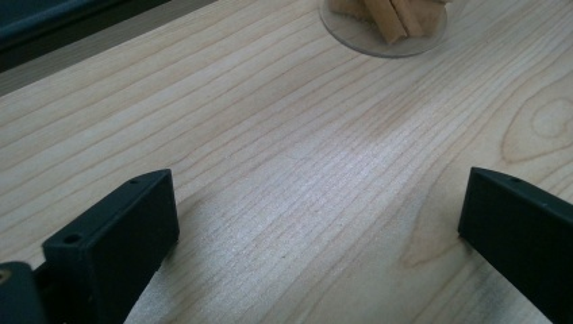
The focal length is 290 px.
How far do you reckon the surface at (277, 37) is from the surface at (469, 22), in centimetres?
8.9 centimetres
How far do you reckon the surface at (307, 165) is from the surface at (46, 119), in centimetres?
10.1 centimetres
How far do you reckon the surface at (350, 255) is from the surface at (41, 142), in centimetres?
11.7 centimetres
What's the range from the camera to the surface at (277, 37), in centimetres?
13.1 centimetres
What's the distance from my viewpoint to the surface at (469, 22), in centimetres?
13.5 centimetres
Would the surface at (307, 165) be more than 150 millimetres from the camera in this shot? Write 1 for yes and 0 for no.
0
